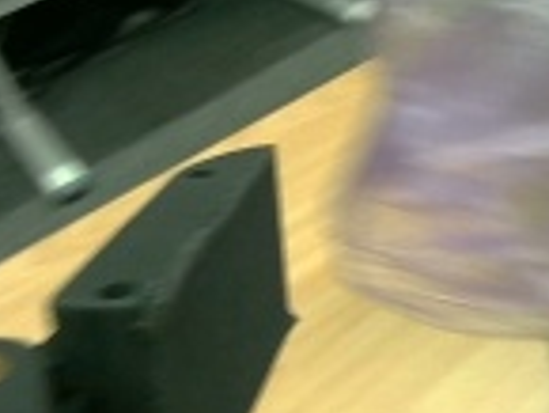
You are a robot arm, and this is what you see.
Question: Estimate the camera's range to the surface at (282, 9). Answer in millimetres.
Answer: ~2170 mm.

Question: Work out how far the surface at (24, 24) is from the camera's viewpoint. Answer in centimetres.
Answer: ~212.8 cm.

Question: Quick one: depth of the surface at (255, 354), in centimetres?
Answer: ~9.4 cm.

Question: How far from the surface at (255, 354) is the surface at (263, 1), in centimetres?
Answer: ~221.7 cm.

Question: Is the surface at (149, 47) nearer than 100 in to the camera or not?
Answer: Yes.

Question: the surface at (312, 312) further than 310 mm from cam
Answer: Yes.

